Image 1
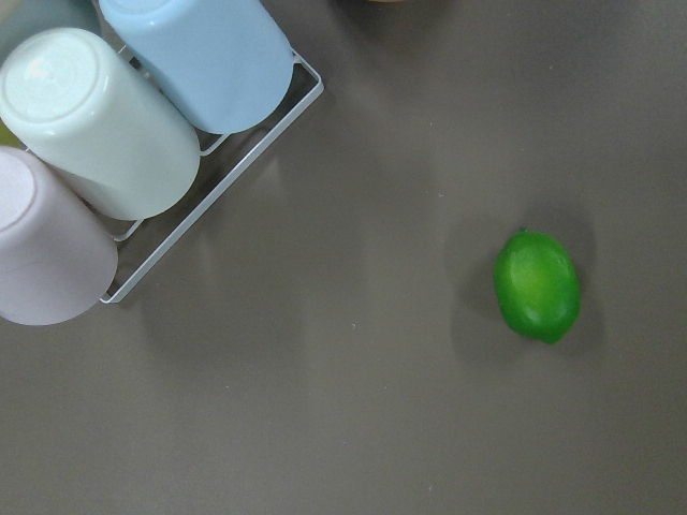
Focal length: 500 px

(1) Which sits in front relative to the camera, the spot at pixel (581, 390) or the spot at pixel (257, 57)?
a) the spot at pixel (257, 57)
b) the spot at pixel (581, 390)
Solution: a
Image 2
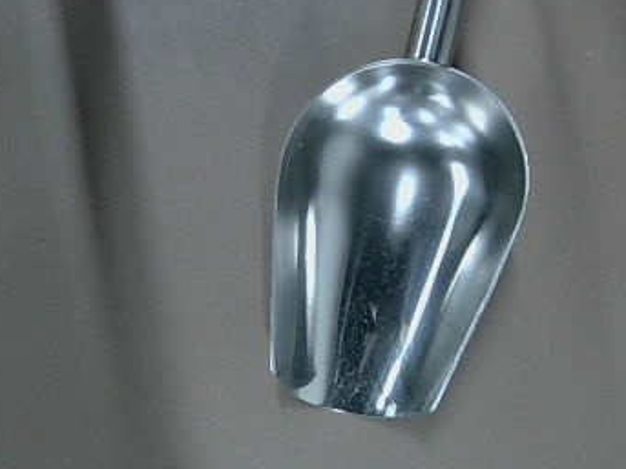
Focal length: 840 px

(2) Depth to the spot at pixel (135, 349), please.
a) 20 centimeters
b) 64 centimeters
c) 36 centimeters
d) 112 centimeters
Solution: c
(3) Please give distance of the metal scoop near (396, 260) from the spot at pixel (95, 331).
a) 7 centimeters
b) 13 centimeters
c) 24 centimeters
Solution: b
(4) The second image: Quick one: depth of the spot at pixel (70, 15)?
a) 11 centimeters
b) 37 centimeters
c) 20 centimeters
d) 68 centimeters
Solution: b
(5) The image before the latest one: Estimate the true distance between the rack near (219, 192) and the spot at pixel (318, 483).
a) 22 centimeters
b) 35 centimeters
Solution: a
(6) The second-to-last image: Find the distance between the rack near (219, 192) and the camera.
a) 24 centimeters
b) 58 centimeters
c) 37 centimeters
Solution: c
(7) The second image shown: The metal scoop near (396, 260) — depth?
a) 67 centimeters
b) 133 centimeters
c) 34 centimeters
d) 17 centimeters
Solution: c
